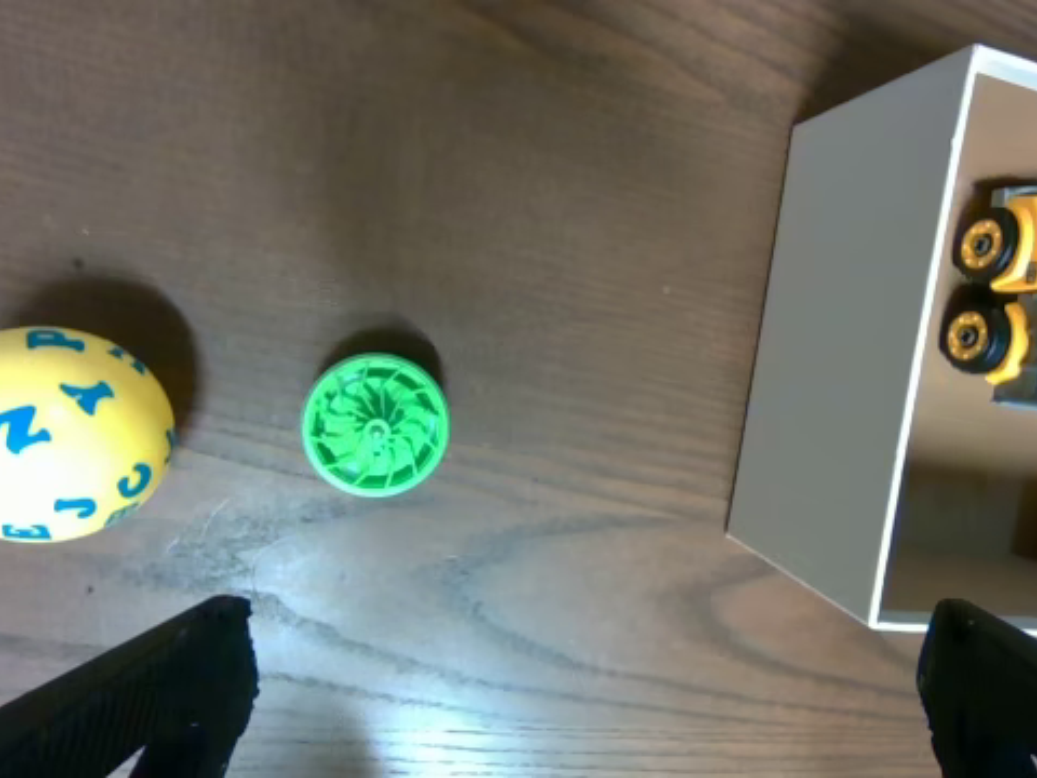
(1) To grasp the green round toy at column 372, row 424, what opening width is needed in m?
Solution: Something like 0.05 meters.
(2) Compare the depth of the green round toy at column 372, row 424 and the lettered ball at column 37, row 418; which is closer to the camera?
Solution: The lettered ball is the nearer one.
